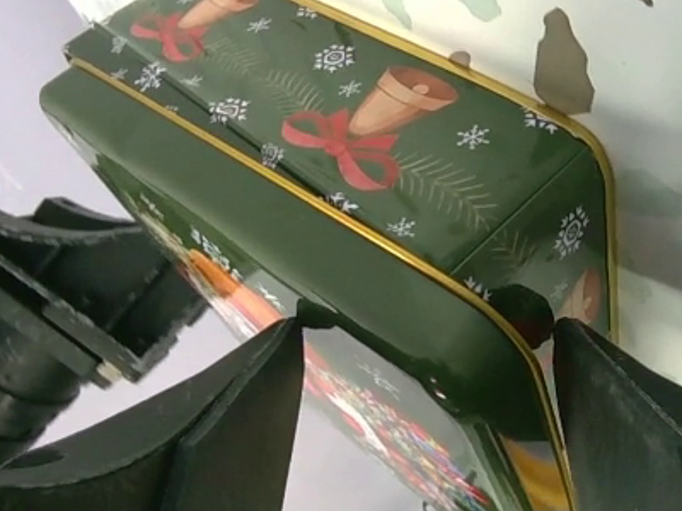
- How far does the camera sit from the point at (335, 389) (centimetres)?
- Roughly 17.7 cm from the viewpoint.
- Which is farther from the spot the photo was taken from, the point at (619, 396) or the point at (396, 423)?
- The point at (396, 423).
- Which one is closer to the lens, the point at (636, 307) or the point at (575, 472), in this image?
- That would be the point at (575, 472).
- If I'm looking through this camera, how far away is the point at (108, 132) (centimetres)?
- About 17.1 cm.
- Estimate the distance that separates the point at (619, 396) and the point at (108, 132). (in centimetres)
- About 13.4 cm.
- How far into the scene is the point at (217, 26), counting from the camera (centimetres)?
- The camera is 18.3 cm from the point at (217, 26).
